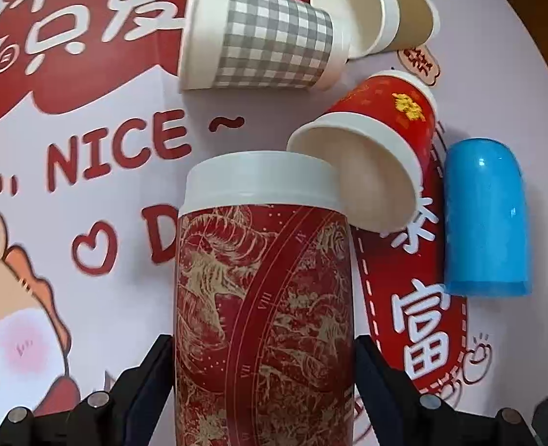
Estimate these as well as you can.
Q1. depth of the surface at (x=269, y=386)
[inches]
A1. 3.2 in or so.

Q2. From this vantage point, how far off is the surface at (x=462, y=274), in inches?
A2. About 6.3 in.

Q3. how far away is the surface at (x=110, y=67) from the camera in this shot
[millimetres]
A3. Roughly 164 mm from the viewpoint.

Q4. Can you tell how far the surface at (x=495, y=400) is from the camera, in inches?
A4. Roughly 8.0 in from the viewpoint.

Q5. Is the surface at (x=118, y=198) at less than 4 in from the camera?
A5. no

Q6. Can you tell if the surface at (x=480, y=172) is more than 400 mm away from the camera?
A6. no

